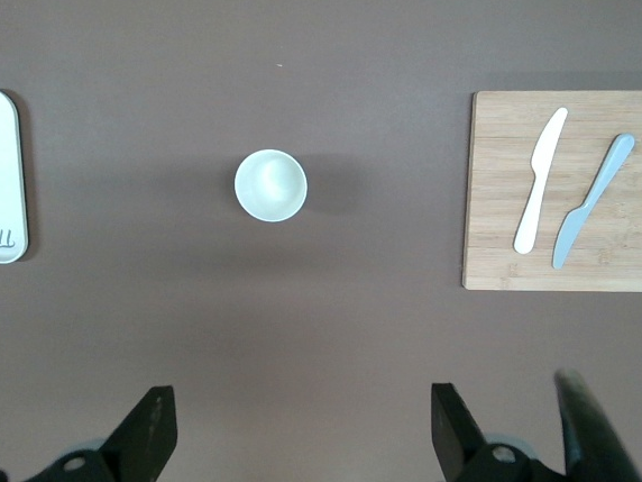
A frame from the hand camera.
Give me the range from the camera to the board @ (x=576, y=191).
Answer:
50.2 cm
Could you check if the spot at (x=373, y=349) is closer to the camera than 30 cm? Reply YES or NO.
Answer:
NO
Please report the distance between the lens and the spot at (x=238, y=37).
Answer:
50.4 cm
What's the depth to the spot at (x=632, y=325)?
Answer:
54.5 cm
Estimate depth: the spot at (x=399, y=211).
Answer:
53.5 cm
